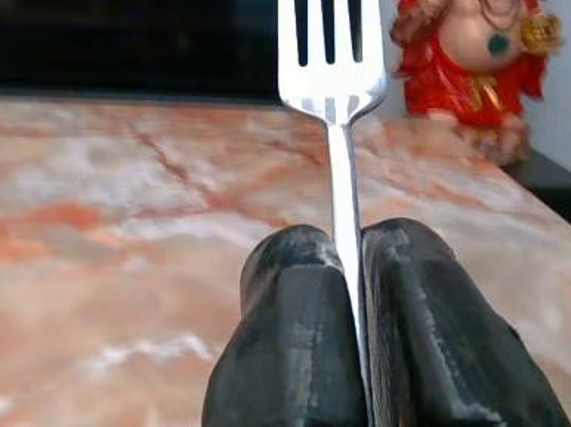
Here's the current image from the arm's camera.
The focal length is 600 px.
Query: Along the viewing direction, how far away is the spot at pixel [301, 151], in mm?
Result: ~650 mm
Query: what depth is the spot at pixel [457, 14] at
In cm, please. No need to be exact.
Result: ~116 cm
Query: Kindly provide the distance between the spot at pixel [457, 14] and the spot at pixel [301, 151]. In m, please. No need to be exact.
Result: ~0.67 m
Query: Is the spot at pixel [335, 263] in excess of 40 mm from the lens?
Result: Yes
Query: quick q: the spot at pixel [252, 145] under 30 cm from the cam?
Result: No
